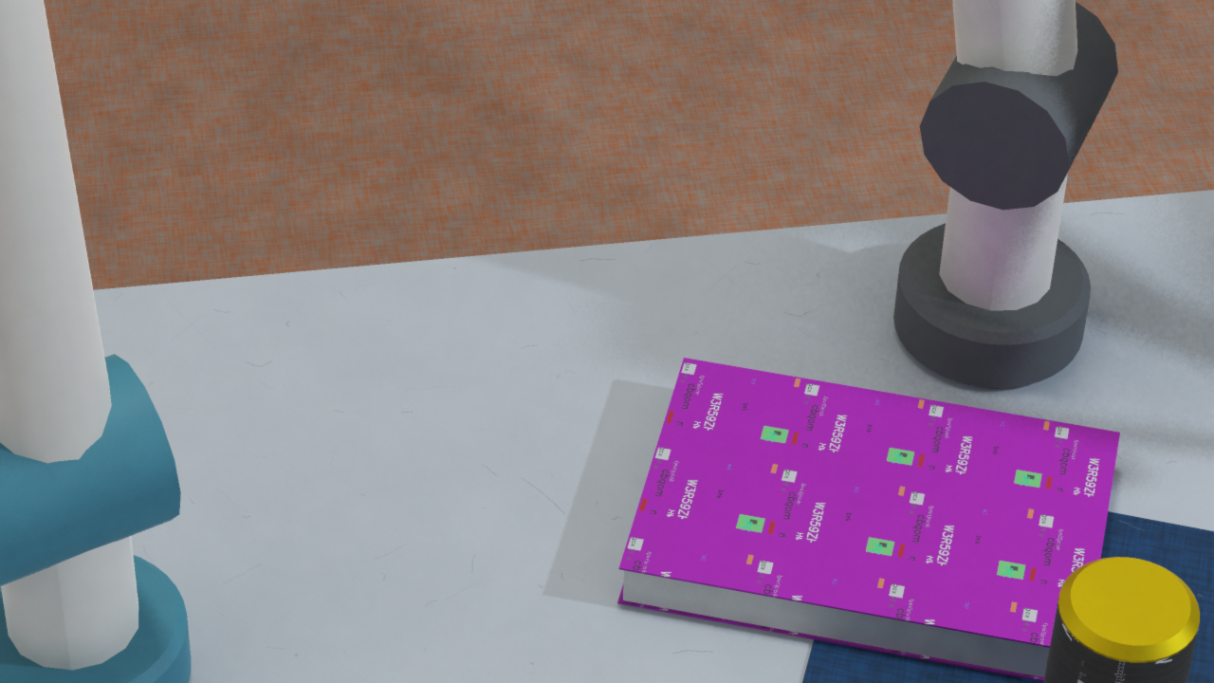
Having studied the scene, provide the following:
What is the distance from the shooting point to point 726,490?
1.402 meters

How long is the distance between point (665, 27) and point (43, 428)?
5.361 ft

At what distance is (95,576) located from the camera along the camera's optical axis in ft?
4.173

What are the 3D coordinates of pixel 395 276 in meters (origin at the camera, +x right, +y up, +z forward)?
(-0.101, 0.031, 1.535)

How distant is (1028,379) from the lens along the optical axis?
1.483 metres

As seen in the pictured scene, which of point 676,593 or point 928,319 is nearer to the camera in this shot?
point 676,593

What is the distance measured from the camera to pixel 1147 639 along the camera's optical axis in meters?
1.193

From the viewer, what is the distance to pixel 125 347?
1.494 m

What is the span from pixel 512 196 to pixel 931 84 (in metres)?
0.389

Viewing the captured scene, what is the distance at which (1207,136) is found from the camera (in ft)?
8.886

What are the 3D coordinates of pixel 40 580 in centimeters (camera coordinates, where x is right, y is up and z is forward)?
(-22.3, -9.4, 126.7)

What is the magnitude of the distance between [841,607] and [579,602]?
0.114 m

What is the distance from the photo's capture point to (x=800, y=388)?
1.451m

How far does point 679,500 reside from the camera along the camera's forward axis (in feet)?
4.583

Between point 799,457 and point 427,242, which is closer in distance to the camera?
point 799,457

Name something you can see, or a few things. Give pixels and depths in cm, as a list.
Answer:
- book (866, 517): 139.2 cm

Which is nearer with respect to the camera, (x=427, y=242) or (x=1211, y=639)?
(x=1211, y=639)

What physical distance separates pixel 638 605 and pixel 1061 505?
0.190 meters
